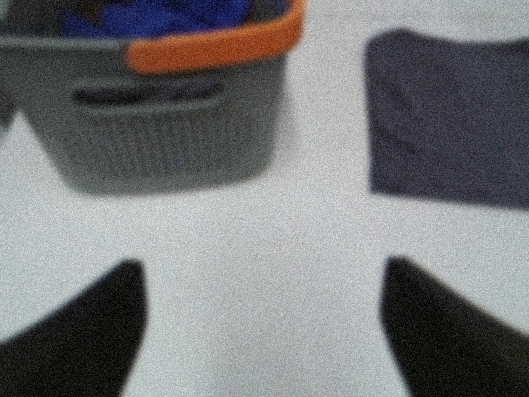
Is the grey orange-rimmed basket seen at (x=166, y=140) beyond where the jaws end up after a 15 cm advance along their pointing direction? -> Yes.
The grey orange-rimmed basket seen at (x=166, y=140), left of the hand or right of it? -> left
